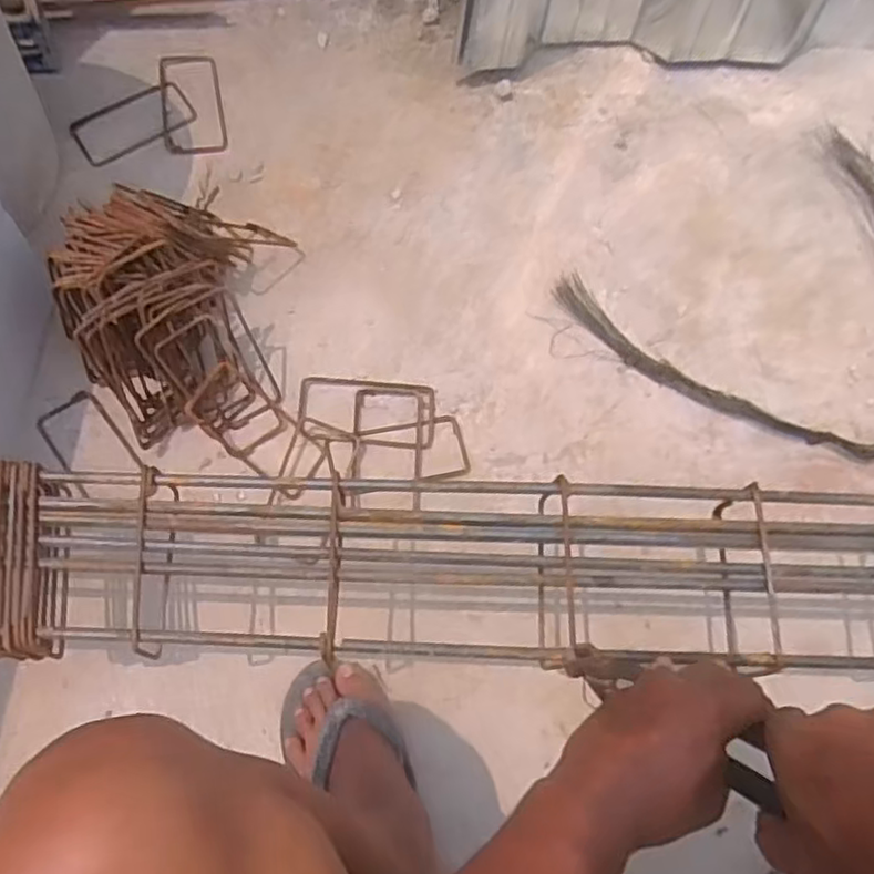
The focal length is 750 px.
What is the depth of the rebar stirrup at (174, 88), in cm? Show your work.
Endpoints: (187, 54), (197, 155)
Real span ≈ 13.2 cm
Apparent span = √((197 - 187)² + (155 - 54)²) = 101 px
Distance from the camera = focal length × real span / apparent span = 750 × 13.2 / 101 = 98.0 cm
